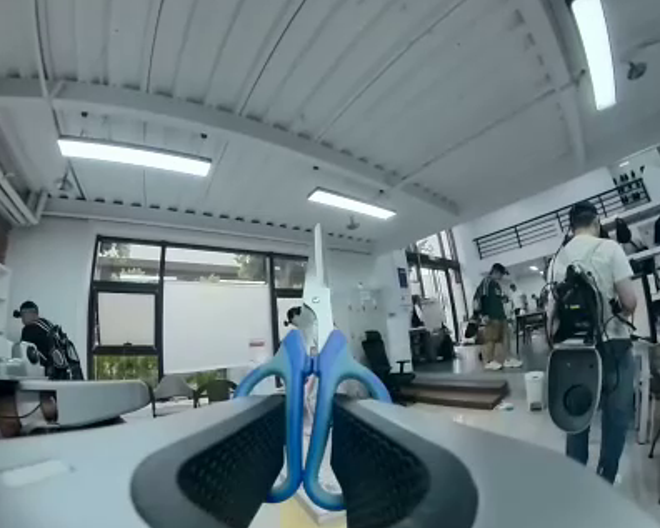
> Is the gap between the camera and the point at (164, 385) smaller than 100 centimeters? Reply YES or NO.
NO
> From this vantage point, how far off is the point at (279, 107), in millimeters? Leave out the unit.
1719
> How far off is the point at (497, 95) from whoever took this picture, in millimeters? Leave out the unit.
1663
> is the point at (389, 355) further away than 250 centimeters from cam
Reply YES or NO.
YES
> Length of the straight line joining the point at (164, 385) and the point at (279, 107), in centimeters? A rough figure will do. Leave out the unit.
309
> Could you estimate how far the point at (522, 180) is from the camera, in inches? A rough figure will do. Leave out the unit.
114
